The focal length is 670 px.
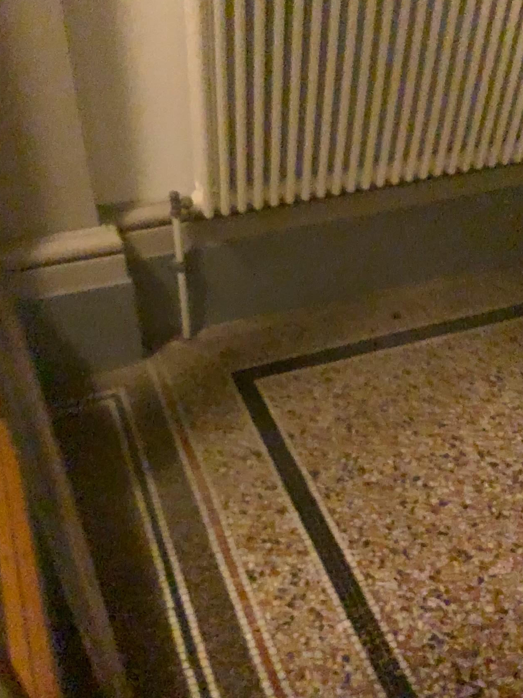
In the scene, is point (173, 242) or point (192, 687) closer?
point (192, 687)

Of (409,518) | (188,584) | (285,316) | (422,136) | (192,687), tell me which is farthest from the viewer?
(285,316)

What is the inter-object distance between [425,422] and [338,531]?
43cm

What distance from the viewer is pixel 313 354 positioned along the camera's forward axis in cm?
200

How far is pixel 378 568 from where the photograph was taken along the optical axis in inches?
57.7

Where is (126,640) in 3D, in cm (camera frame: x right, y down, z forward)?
(-27, 58, 133)

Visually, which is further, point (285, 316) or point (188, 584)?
point (285, 316)

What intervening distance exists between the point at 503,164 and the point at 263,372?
0.97 metres

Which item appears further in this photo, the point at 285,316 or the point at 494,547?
the point at 285,316

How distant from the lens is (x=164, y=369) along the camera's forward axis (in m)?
1.94

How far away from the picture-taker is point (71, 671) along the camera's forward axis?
3.41 feet

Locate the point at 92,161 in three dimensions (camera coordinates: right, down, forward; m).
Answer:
(-0.42, -0.47, 1.67)

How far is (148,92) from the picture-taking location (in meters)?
1.63

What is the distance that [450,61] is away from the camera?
1727mm

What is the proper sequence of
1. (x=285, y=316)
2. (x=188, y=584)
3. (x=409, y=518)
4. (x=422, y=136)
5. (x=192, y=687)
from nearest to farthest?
1. (x=192, y=687)
2. (x=188, y=584)
3. (x=409, y=518)
4. (x=422, y=136)
5. (x=285, y=316)

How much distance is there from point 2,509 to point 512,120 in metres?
1.70

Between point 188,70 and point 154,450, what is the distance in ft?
3.10

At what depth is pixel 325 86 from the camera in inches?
65.1

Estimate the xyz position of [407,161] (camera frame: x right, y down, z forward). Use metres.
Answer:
(0.41, -0.53, 1.88)

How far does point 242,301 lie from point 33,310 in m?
0.63

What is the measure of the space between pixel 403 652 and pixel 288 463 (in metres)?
0.53

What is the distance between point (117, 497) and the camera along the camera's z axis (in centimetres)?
159

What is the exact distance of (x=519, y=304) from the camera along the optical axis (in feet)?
7.27
